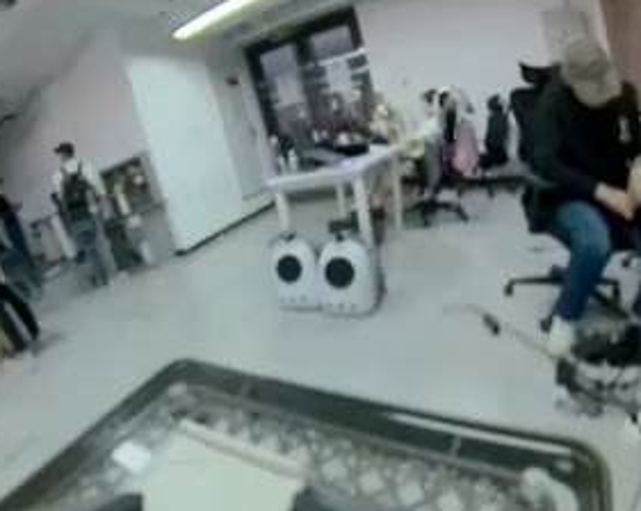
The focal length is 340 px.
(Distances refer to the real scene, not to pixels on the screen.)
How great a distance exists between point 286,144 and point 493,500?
2.12 m

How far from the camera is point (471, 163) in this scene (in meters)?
3.24

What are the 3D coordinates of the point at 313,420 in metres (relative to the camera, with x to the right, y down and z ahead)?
(-0.001, 0.204, 0.399)

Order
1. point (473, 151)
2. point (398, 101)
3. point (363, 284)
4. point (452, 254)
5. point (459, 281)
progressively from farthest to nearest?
point (398, 101) > point (473, 151) > point (452, 254) > point (459, 281) > point (363, 284)

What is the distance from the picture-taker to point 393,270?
2517 mm

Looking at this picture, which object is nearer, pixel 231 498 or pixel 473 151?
pixel 231 498

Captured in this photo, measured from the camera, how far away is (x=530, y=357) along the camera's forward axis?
1.41 m

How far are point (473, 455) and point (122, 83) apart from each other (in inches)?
178.09

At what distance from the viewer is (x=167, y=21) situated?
3896 millimetres

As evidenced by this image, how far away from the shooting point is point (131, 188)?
3835 mm

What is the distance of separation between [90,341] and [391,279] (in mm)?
2318

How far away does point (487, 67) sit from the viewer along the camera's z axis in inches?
173.18

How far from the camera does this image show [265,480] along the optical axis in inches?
9.24

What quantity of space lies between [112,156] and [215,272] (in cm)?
225.3

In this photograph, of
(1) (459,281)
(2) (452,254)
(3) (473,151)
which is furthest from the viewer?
(3) (473,151)

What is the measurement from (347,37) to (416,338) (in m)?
4.98

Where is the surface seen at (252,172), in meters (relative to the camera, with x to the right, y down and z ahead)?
(-1.076, -1.395, 5.650)

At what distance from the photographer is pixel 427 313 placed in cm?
187.4

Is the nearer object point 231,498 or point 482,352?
point 231,498

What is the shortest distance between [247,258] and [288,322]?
1.55m

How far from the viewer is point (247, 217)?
5.49m

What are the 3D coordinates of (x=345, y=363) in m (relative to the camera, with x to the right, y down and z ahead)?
(0.128, 0.485, 1.539)
